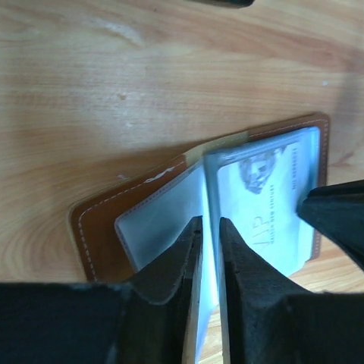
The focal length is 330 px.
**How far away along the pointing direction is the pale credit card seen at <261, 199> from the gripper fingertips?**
2.4 centimetres.

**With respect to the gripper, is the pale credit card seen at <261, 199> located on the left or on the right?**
Right.

